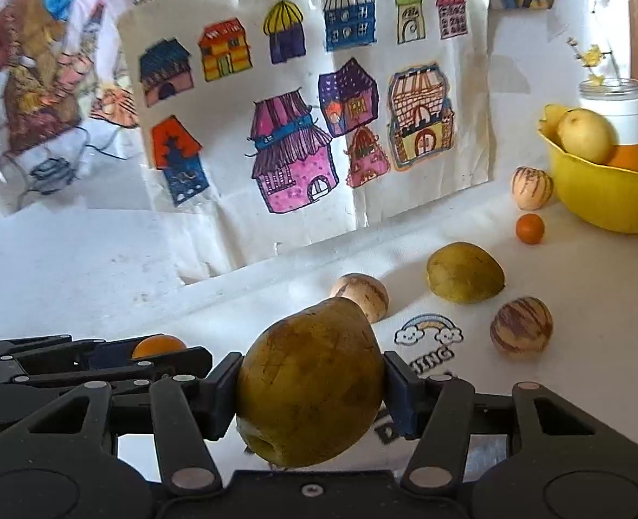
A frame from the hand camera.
d(the orange seen at (x=159, y=346), the large pear seen at (x=311, y=389)): 0.145 m
the large pear seen at (x=311, y=389) or the orange seen at (x=159, y=346) farther away: the orange
the spot at pixel (x=415, y=219) / the spot at pixel (x=25, y=110) distance: 0.413 m
the spot at pixel (x=405, y=38) → the spot at pixel (x=305, y=429) length: 0.362 m
farther from camera (the spot at pixel (x=510, y=237) vs the spot at pixel (x=405, y=38)): the spot at pixel (x=510, y=237)
the spot at pixel (x=25, y=110) vs the spot at pixel (x=305, y=429) nearer: the spot at pixel (x=305, y=429)
sensor-to-spot at pixel (x=343, y=371) distance: 0.113 m
